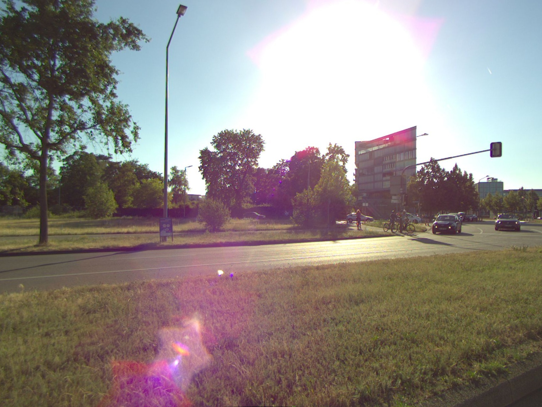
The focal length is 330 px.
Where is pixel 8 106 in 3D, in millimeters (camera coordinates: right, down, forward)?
(-12079, -4263, 15096)

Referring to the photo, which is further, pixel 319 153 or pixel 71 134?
pixel 319 153

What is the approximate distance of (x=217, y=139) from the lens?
2912 inches

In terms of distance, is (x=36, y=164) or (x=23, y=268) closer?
(x=23, y=268)

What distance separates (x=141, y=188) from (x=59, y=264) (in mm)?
70362

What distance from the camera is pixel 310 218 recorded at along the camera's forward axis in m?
29.8

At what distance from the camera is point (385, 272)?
240 inches

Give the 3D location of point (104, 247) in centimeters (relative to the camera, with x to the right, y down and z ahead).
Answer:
(-691, 177, 1370)

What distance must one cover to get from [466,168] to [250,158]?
50.1m

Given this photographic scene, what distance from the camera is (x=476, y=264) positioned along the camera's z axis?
25.4 feet

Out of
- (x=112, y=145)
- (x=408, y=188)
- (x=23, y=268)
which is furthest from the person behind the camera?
(x=408, y=188)

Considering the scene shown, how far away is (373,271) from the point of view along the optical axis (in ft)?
21.3

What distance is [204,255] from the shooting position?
1136 cm

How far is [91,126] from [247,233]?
383 inches

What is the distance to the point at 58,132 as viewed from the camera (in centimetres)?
1463

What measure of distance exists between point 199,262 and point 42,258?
5.40 m

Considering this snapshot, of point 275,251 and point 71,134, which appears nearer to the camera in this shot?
point 275,251

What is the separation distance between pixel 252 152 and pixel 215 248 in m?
65.5

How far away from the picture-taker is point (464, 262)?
788 cm

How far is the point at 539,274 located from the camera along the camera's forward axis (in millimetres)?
6746

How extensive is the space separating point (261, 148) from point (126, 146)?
199ft

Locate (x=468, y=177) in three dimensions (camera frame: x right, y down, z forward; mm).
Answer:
(45915, -5779, 78550)

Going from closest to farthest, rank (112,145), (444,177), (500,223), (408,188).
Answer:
(112,145) < (500,223) < (408,188) < (444,177)
